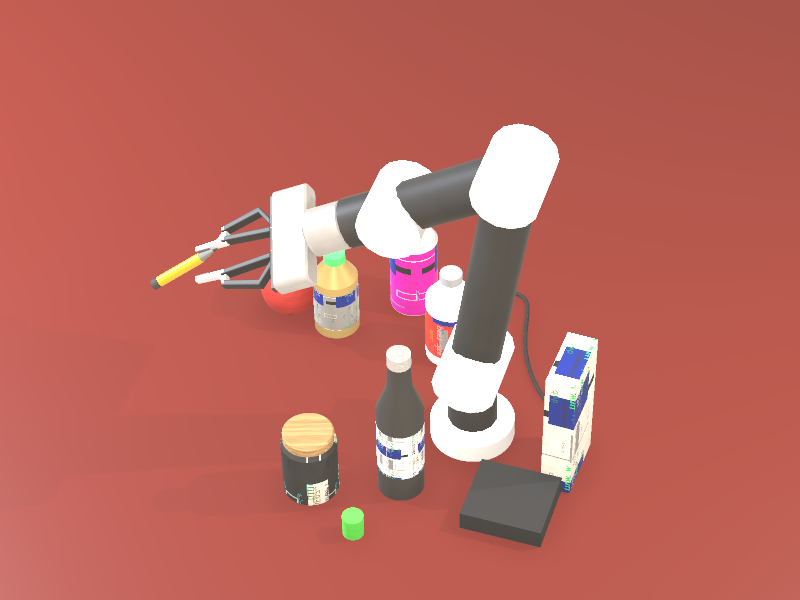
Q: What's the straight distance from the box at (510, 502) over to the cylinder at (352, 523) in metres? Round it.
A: 0.2
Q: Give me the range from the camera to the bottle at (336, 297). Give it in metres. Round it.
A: 2.7
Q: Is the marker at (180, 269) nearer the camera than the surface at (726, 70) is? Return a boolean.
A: true
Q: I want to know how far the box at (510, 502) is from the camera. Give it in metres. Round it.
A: 2.5
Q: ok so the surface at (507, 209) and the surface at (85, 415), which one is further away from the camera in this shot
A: surface at (85, 415)
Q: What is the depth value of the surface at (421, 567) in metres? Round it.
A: 2.5
